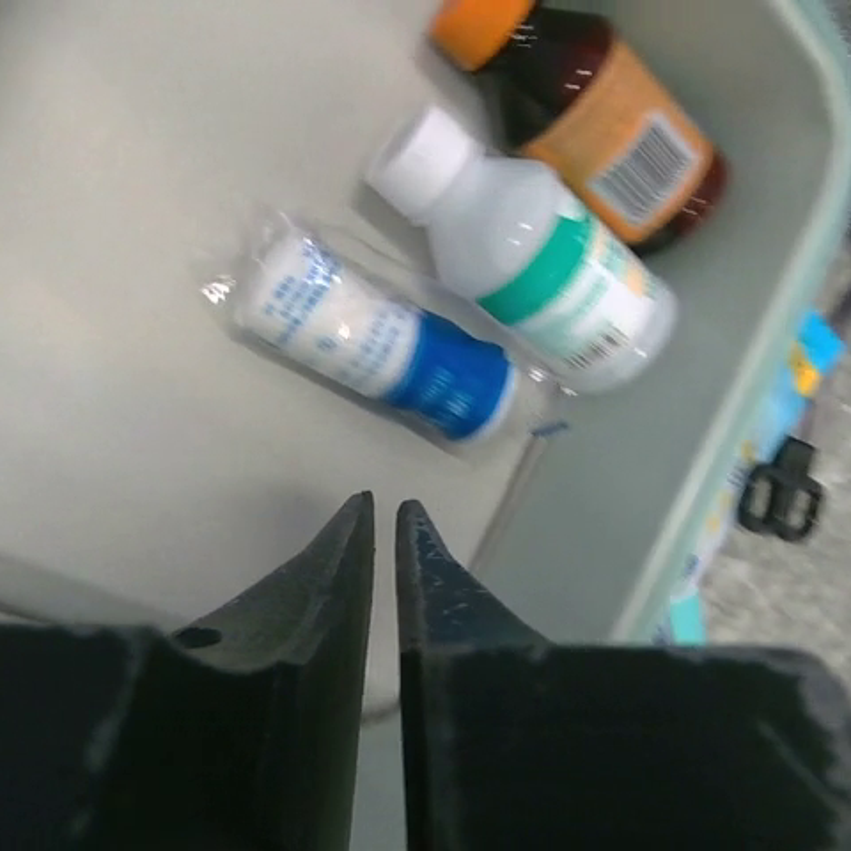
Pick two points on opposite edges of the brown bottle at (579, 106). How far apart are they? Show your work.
Physical span ≈ 4.1 cm
Endpoints: (523, 155), (637, 57)
Apparent span = √((637 - 523)² + (155 - 57)²) = 150 px
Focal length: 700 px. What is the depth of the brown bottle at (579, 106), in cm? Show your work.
Depth = focal length × physical span / apparent span = 700 × 4.1 / 150 = 19.1 cm
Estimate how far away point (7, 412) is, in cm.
18.0
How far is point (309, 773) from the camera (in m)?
0.074
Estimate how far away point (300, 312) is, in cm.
18.5
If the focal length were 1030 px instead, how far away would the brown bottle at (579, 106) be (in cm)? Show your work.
Depth = focal length × physical span / apparent span = 1030 × 4.1 / 150 = 28.2 cm
